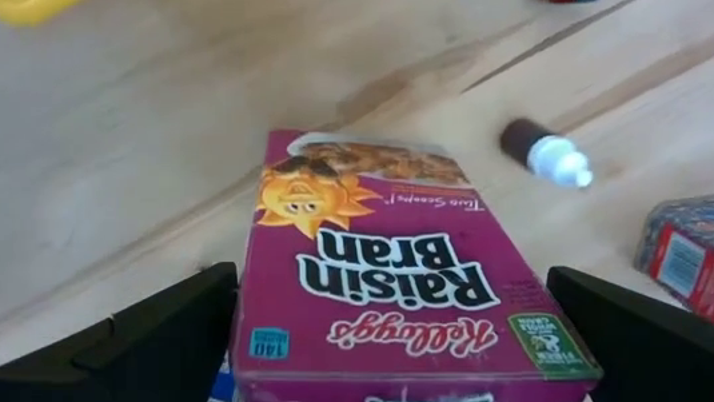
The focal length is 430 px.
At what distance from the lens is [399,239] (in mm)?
106

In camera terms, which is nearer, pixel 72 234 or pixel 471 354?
pixel 471 354

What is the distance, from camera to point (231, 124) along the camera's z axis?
17.2 cm

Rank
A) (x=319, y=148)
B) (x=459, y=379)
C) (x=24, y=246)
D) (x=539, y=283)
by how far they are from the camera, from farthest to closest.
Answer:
(x=24, y=246) > (x=319, y=148) > (x=539, y=283) > (x=459, y=379)

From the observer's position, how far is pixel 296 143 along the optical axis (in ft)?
0.50

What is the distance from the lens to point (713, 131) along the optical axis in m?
0.22

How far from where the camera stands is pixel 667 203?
23.4 centimetres

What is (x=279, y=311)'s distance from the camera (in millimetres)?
80

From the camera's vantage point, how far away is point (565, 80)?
7.52 inches

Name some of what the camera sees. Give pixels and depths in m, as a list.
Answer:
- pink carton (394, 313): 0.082 m

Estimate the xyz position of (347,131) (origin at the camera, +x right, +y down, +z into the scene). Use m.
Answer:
(-0.004, -0.029, 0.182)

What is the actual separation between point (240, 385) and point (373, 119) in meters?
0.13

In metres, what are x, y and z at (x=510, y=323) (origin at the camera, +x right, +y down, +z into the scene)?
(0.030, 0.024, 0.083)

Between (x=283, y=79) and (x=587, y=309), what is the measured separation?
13.0cm

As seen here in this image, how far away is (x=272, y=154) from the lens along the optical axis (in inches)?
5.66

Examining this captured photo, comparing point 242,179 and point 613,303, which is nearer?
point 613,303

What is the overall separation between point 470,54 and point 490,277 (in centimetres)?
11.4

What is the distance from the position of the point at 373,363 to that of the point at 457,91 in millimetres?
141
